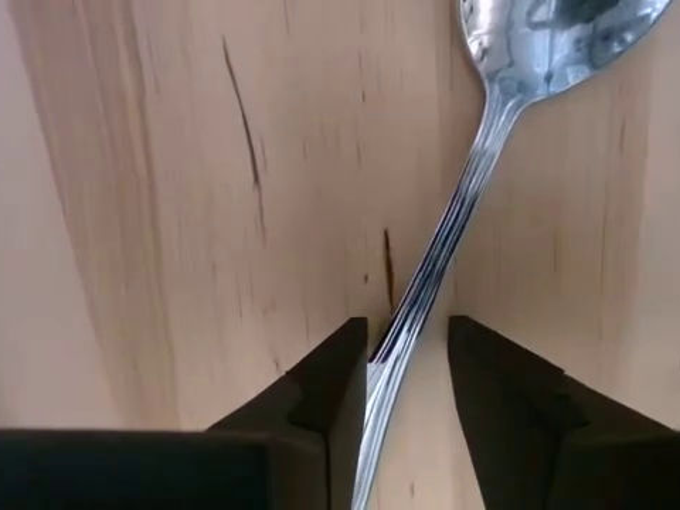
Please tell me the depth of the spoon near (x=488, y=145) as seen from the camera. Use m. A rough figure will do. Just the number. 0.09
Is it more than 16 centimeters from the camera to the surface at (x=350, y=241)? No.
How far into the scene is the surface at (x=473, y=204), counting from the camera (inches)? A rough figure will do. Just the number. 4
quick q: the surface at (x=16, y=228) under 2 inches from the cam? No.
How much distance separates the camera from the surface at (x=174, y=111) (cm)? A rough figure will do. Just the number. 10
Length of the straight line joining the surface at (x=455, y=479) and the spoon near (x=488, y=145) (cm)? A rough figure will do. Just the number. 9
